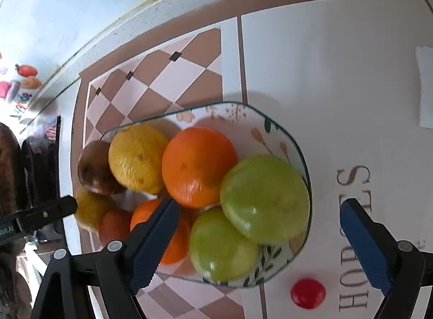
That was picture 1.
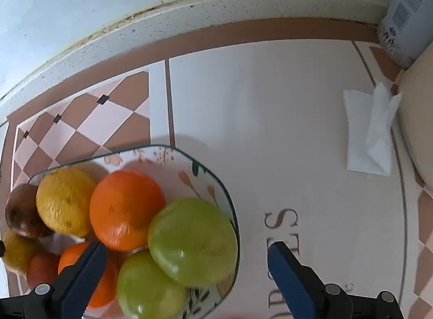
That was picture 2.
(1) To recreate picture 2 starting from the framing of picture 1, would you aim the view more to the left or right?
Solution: Right.
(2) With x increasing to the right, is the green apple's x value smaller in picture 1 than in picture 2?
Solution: No.
